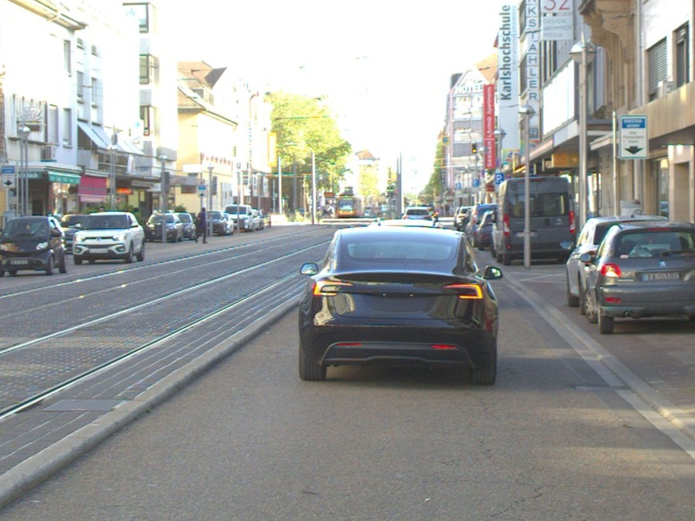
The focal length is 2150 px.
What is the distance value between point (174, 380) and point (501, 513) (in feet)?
27.0

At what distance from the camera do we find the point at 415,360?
61.6 ft

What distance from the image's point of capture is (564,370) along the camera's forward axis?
22.8 meters

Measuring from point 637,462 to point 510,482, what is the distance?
5.34 ft

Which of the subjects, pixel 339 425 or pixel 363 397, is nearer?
pixel 339 425

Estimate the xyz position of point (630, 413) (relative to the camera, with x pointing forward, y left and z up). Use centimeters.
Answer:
(1799, -235, -126)

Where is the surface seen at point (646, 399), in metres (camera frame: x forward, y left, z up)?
(19.51, -2.69, -1.24)

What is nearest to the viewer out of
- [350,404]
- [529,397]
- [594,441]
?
[594,441]

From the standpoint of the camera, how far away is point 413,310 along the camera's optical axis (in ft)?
61.9

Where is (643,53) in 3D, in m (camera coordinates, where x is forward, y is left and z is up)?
(64.65, -8.83, 6.15)

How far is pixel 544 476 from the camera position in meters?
13.3

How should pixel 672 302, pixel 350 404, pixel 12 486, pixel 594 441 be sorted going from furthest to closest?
pixel 672 302 → pixel 350 404 → pixel 594 441 → pixel 12 486

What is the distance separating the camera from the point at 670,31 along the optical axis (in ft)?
191

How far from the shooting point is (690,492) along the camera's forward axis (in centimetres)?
1274

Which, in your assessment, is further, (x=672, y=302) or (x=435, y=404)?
(x=672, y=302)

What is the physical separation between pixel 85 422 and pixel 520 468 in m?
3.53

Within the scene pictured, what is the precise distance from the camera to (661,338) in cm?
2759

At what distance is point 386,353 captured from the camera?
741 inches

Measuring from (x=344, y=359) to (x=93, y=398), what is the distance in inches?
98.5

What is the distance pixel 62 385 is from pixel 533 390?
440 cm

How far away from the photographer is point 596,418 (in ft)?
56.9

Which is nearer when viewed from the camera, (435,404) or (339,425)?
(339,425)

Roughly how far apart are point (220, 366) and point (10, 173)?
55.8 meters
